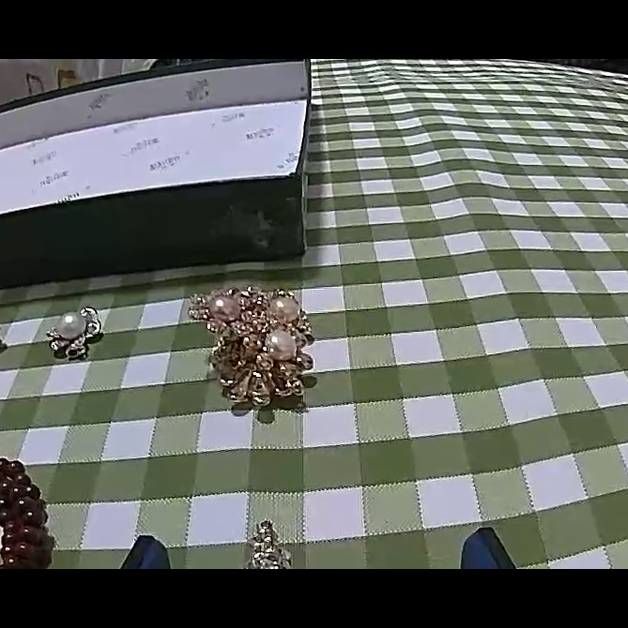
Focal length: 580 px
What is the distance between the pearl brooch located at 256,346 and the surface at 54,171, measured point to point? 23.6cm
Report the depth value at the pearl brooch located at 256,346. 16.9cm
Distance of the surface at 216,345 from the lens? 18.5cm
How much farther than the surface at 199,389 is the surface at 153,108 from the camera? 20.8cm
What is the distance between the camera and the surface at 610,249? 22.1cm
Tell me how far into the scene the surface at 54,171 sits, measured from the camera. 32.6cm
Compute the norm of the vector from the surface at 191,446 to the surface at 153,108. 30.1cm
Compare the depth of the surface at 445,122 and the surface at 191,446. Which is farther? the surface at 445,122
